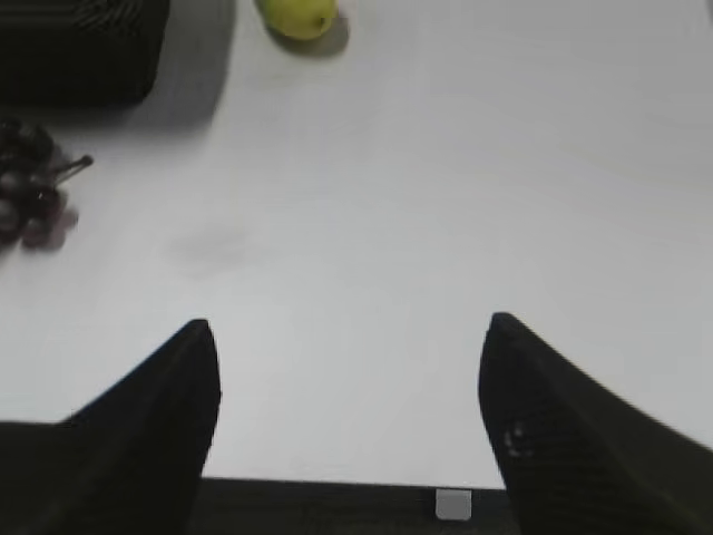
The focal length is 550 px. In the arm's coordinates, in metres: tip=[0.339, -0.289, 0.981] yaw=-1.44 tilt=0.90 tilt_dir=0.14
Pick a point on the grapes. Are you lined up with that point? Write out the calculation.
Grapes: at (31, 195)
Where the gripper would land if lowered vertically: (356, 459)
Offset right in the picture ≈ -0.196 m
Offset up in the picture ≈ 0.153 m
Picture right, in the arm's axes = (cos(yaw), sin(yaw)) = (cos(-1.44), sin(-1.44)) = (0.130, -0.991)
Picture up, in the arm's axes = (-sin(yaw), cos(yaw)) = (0.991, 0.130)
Move = offset right × picture right + offset up × picture up = -0.196 × (0.130, -0.991) + 0.153 × (0.991, 0.130) = (0.126, 0.214) m
Goal = tip + move = (0.339, -0.289) + (0.126, 0.214) = (0.465, -0.075) m
Length of the move = √(0.126² + 0.214²) = 0.248 m
Lined up (within 0.02 m)? 0.248 ≥ 0.02, so no
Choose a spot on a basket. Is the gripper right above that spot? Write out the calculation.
Basket: at (77, 49)
Where the gripper would land if lowered vertically: (356, 459)
Offset right in the picture ≈ -0.164 m
Offset up in the picture ≈ 0.228 m
Picture right, in the arm's axes = (cos(yaw), sin(yaw)) = (cos(-1.44), sin(-1.44)) = (0.130, -0.991)
Picture up, in the arm's axes = (-sin(yaw), cos(yaw)) = (0.991, 0.130)
Move = offset right × picture right + offset up × picture up = -0.164 × (0.130, -0.991) + 0.228 × (0.991, 0.130) = (0.205, 0.192) m
Goal = tip + move = (0.339, -0.289) + (0.205, 0.192) = (0.544, -0.097) m
Length of the move = √(0.205² + 0.192²) = 0.281 m
Lined up (within 0.02 m)? 0.281 ≥ 0.02, so no
